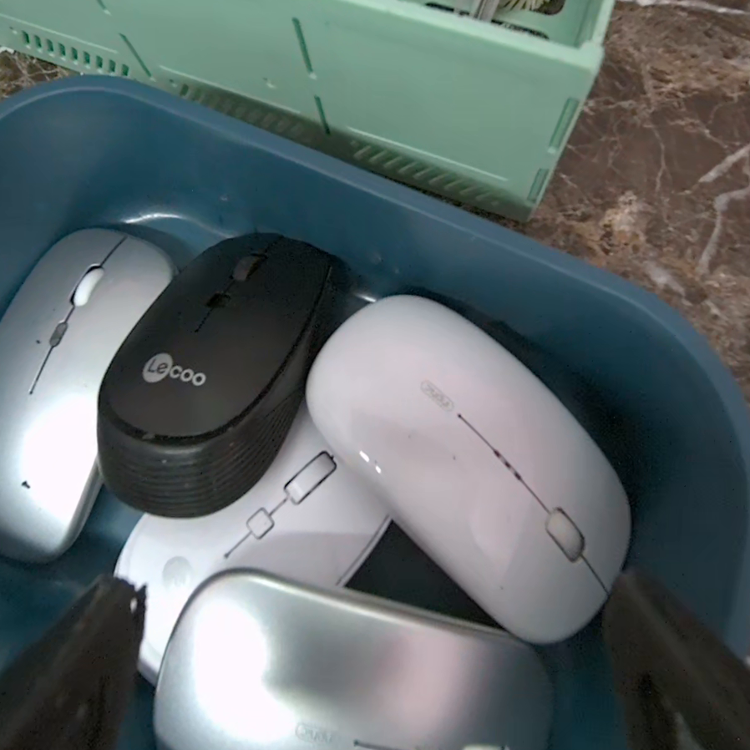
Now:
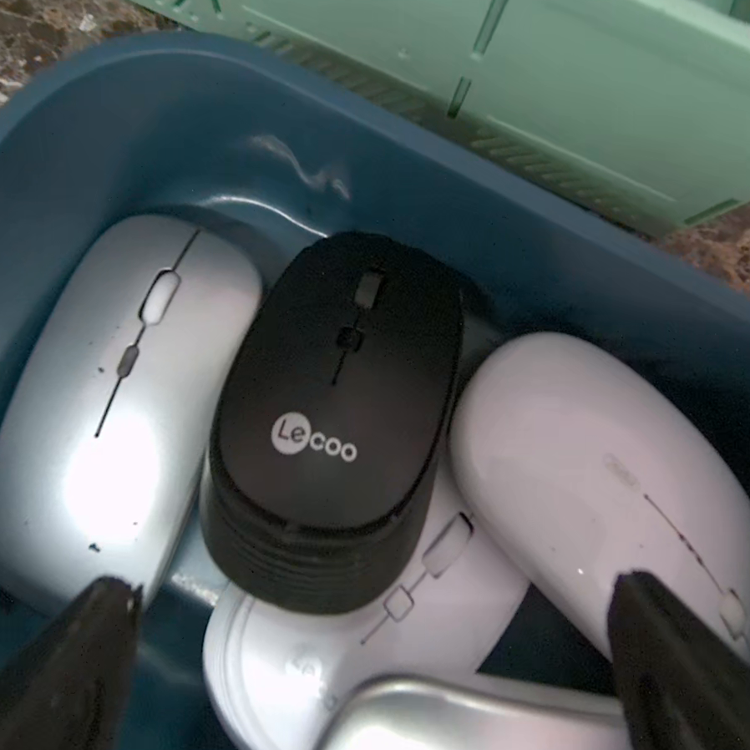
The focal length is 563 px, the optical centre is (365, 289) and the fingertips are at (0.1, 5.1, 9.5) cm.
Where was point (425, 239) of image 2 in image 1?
[309, 233]
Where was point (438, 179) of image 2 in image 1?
[306, 179]
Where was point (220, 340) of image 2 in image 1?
[133, 316]
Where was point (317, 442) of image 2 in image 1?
[175, 372]
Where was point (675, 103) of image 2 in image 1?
[449, 87]
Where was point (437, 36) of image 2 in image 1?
[281, 64]
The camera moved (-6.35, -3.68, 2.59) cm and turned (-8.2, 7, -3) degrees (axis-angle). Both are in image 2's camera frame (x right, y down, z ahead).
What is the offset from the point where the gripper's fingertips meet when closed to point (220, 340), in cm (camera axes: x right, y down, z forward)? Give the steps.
Match in image 1: (133, 316)
Lens distortion: small
Without the rotation = (133, 316) rotated by (8.2, -7, 3) degrees = (47, 219)
Disparity in x = 47 - 220 = -173 px
Pixels from centre = 47 - 365 = -318 px
Depth = (focal length * move right - pixels from centre * move ahead) / disparity = (563 * (-6.35) - (-318) * 2.59) / (-173) = (-3575.05 - (-823.62)) / (-173) = -2751.43 / (-173) = 15.9 cm
Right of the camera = (x - centre x) * depth / focal length = (220 - 365) * 15.9 / 563 = -4.1 cm
Down from the camera = (y - centre y) * depth / focal length = (340 - 289) * 15.9 / 563 = 1.4 cm
From the fingertips = (right, down, depth) - fingertips = (-4.1, 1.4, 15.9) - (0.1, 5.1, 9.5) = (-4.2, -3.7, 6.4) cm
Would closing now pinch that exact spot? no
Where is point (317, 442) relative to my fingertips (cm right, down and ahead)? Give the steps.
Match in image 1: (175, 372)
Lens distortion: small
Without the rotation = (175, 372) rotated by (8.2, -7, 3) degrees = (95, 281)
Disparity in x = 95 - 317 = -222 px
Pixels from centre = 95 - 365 = -270 px
Depth = (focal length * move right - pixels from centre * move ahead) / disparity = (563 * (-6.35) - (-270) * 2.59) / (-222) = (-3575.05 - (-699.3)) / (-222) = -2875.75 / (-222) = 13.0 cm
Right of the camera ≈ -1.1 cm
Down from the camera ≈ 3.3 cm
From the fingertips = (right, down, depth) - fingertips = (-1.1, 3.3, 13.0) - (0.1, 5.1, 9.5) = (-1.2, -1.8, 3.5) cm
Would closing now pinch that exact spot? no
